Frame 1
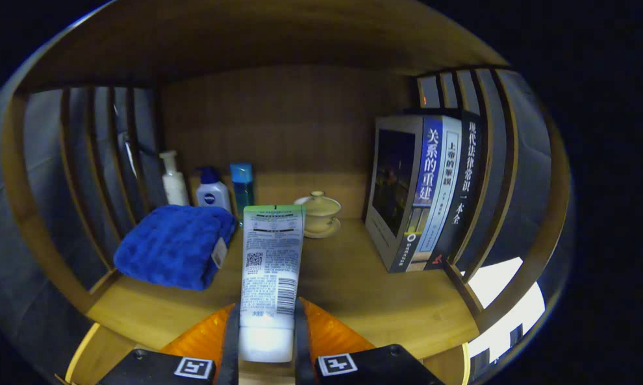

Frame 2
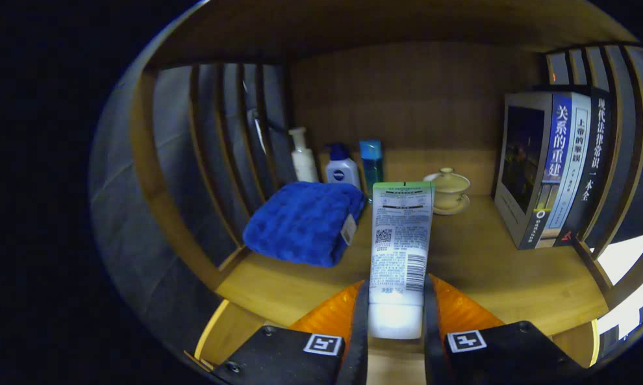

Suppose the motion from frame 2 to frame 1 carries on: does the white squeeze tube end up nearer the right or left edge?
left

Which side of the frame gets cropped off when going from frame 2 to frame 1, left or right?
left

